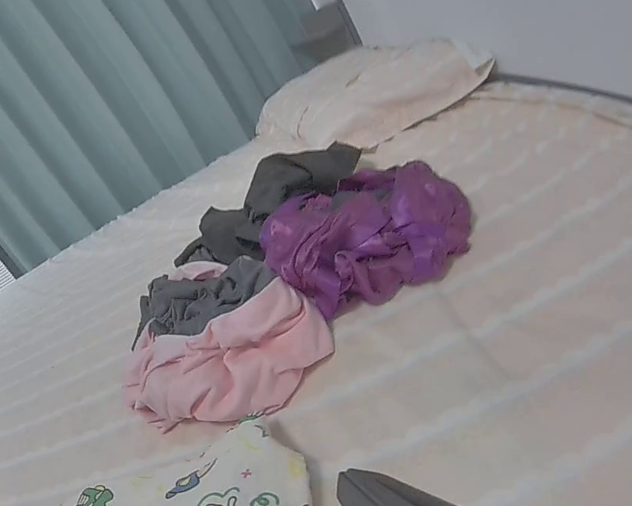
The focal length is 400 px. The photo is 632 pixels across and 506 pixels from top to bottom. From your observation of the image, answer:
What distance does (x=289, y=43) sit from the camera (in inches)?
64.10

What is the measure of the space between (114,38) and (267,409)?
151.2 cm

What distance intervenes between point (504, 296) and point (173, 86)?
1447 millimetres

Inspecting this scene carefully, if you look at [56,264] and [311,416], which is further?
[56,264]

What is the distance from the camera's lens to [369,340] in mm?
440

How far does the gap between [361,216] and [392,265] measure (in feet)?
0.213

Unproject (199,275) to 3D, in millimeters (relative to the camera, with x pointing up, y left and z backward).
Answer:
(-31, 158, -546)

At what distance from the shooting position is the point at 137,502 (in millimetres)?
309

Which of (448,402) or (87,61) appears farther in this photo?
(87,61)

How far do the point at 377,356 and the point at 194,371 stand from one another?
189 millimetres

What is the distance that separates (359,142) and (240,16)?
3.460 ft

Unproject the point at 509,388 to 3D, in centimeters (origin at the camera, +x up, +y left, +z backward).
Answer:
(-10.6, -16.7, -33.8)

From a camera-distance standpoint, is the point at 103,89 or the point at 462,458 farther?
the point at 103,89

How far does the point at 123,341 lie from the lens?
60.2 centimetres

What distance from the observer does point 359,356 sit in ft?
1.393

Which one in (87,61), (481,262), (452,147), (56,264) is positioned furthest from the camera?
(87,61)

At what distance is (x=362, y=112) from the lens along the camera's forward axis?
2.687ft

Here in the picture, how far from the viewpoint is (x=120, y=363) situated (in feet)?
1.799

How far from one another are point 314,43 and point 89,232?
1.221 m

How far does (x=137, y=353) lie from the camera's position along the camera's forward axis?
1.645 ft

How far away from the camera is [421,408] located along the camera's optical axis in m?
0.352

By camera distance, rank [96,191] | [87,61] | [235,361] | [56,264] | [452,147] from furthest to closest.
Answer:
[96,191], [87,61], [56,264], [452,147], [235,361]

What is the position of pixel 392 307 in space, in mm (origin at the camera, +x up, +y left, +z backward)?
(-59, -86, -467)
